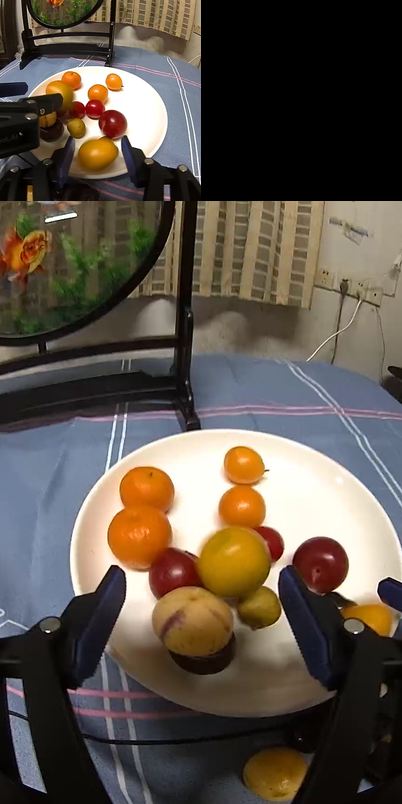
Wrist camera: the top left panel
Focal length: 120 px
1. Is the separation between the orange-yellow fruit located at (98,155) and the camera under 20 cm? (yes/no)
Yes
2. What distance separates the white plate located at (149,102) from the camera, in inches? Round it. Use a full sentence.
Relative to the camera, the white plate located at (149,102) sits at a depth of 9 in.
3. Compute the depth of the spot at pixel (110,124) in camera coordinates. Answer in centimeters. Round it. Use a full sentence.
The spot at pixel (110,124) lies at roughly 15 cm from the camera.
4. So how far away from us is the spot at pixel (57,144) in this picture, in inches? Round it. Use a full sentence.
The camera is separated from the spot at pixel (57,144) by 6 in.
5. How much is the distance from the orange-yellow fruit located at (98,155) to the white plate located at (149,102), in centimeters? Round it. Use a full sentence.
Between the orange-yellow fruit located at (98,155) and the white plate located at (149,102), the distance is 15 cm.
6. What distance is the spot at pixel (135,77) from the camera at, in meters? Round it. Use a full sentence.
The distance from the camera to the spot at pixel (135,77) is 0.26 m.
